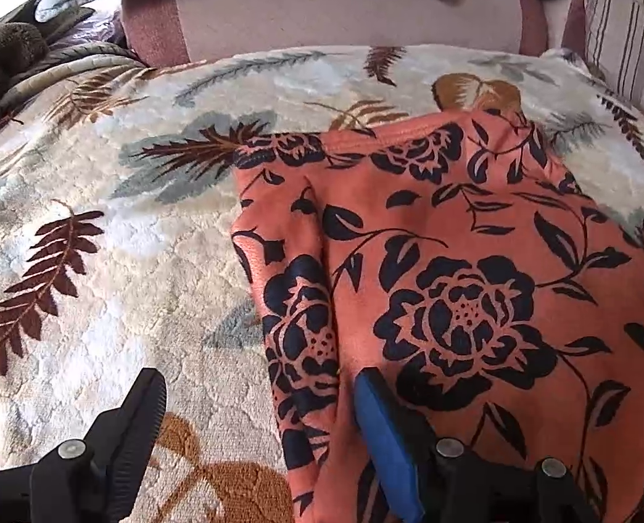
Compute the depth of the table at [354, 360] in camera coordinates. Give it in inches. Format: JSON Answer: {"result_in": null}
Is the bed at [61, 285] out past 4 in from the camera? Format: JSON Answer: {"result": true}
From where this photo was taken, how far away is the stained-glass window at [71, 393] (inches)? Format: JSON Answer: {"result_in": null}
